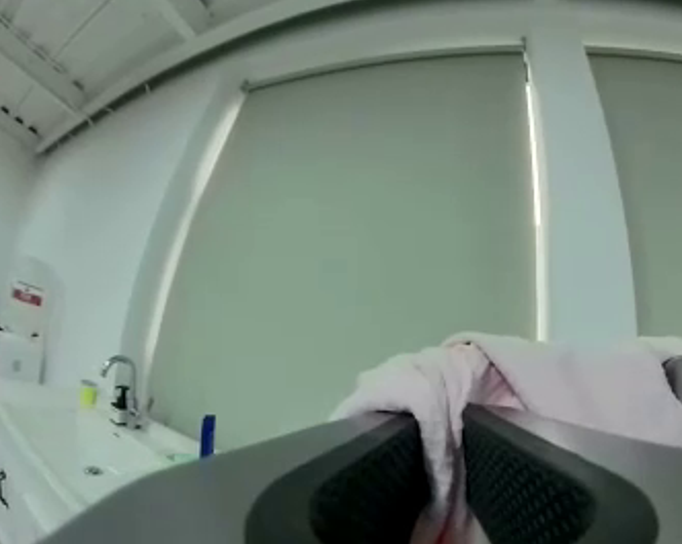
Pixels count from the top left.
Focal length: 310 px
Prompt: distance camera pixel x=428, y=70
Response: 121.7 cm

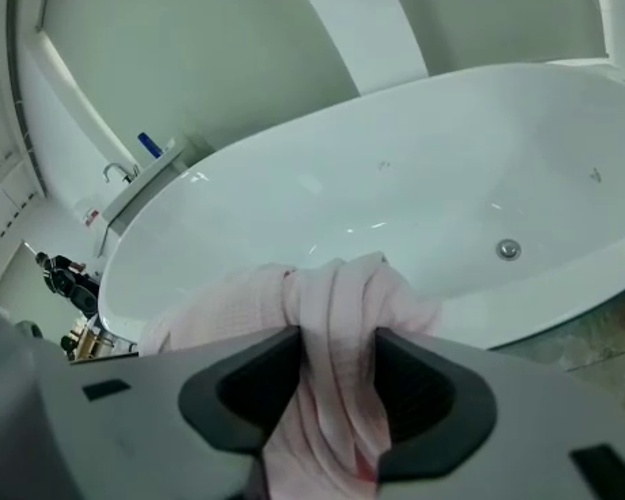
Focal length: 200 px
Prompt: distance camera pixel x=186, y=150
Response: 102.8 cm

